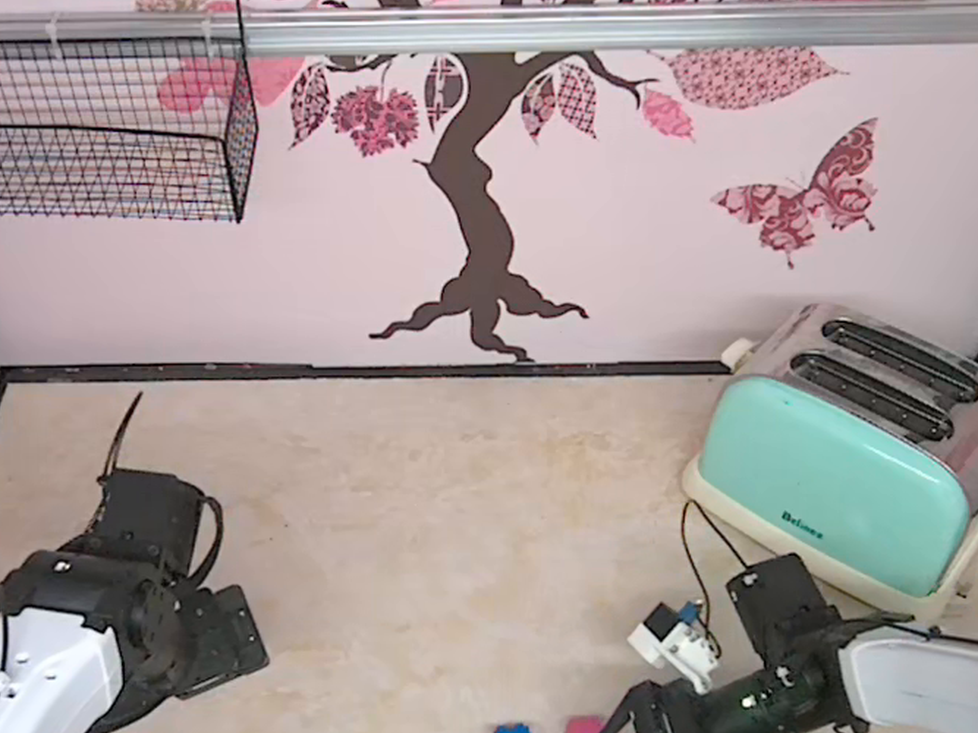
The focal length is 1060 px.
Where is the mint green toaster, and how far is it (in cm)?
(877, 459), 92.2 cm
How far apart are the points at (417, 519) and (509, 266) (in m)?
0.309
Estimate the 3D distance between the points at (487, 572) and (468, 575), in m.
0.019
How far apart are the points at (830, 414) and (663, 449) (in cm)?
25.0
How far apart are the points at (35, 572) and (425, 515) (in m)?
0.559
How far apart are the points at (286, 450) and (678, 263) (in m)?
0.486
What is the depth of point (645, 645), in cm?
89.5
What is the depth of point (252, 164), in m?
0.953
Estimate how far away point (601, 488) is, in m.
1.131
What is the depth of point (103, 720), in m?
0.739
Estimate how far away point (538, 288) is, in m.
1.213
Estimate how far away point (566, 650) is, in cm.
101.4
